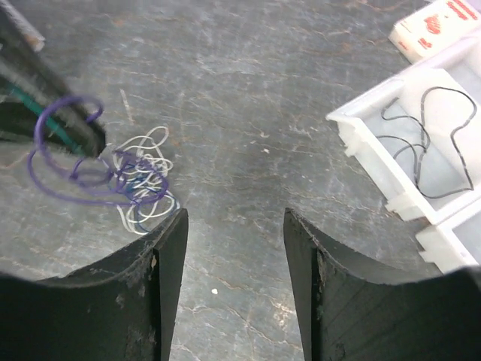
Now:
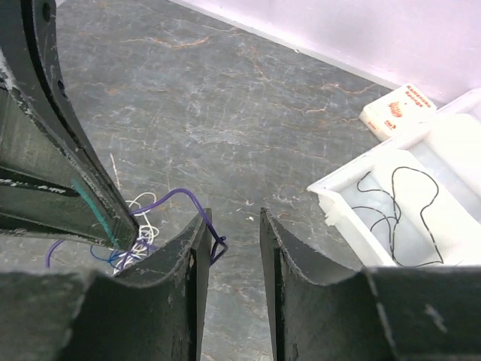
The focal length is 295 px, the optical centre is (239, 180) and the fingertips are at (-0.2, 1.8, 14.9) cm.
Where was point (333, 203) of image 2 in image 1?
[353, 129]
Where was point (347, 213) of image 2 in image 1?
[369, 139]
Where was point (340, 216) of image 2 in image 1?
[360, 145]
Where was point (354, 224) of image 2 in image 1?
[376, 152]
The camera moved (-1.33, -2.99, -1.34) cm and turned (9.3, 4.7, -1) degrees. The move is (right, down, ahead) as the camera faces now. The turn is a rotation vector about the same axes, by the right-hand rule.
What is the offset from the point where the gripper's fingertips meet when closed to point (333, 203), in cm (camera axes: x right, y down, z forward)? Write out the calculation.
Match in image 1: (353, 129)
Lens distortion: small
With the camera's turn undone = (353, 129) rotated by (-9.3, -4.7, 1) degrees = (325, 180)
Shift in y = 180 - 203 = -23 px
Pixels from centre = 180 - 180 = 0 px
Depth = (focal length * move down - pixels from centre * move ahead) / shift = (295 * (-2.99) - 0 * (-1.34)) / (-23) = (-882.05 - 0) / (-23) = -882.05 / (-23) = 38.4 cm
Right of the camera = (x - centre x) * depth / focal length = (333 - 239) * 38.4 / 295 = 12.2 cm
Down from the camera = (y - centre y) * depth / focal length = (203 - 180) * 38.4 / 295 = 3.0 cm
Offset = (right, down, depth) - fingertips = (12.2, 3.0, 38.4) - (-0.2, 1.8, 14.9) = (12.4, 1.2, 23.5) cm
If I closed now, would that point be between the fingertips? no
